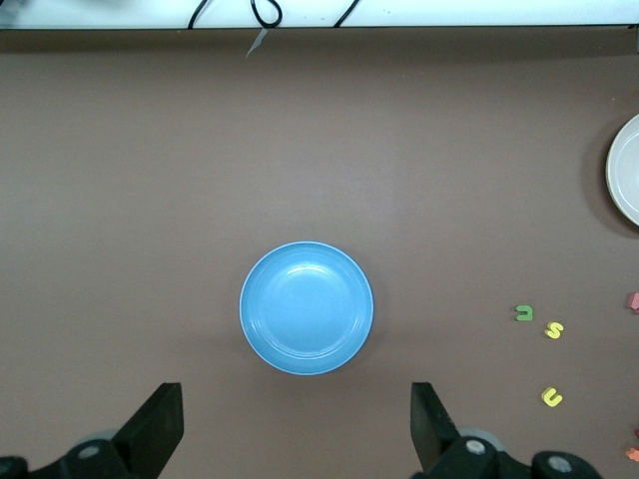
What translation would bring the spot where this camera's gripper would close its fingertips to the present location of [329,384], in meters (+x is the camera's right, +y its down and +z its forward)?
(0.022, 0.153, 0.427)

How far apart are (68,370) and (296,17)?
0.649 metres

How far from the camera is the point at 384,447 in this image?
1.928 ft

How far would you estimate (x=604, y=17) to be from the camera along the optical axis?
584 mm

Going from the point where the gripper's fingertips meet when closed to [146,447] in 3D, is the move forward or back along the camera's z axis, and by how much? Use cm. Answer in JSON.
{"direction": "back", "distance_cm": 4.5}

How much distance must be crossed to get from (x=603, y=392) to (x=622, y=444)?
82mm

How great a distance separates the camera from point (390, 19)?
1.932 feet

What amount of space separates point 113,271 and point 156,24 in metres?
0.390

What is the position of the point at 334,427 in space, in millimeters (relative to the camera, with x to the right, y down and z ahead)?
(19, 281, 590)

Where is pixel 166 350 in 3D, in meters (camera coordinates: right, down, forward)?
(-0.241, 0.165, 0.595)

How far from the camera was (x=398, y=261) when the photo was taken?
0.594m

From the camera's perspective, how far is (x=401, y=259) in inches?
23.40

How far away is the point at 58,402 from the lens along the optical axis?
0.594 m

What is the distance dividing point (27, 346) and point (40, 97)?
39.2cm

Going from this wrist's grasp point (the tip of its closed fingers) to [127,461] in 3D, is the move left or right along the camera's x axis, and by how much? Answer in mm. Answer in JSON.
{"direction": "left", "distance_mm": 46}

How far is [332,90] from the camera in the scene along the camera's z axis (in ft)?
1.970

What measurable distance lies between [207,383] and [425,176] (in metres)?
0.464

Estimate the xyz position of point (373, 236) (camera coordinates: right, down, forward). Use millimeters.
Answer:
(79, -12, 596)

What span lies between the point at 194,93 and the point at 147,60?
92 mm

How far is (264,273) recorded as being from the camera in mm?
583

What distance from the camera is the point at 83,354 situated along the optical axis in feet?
1.954

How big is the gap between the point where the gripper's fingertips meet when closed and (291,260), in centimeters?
42.6
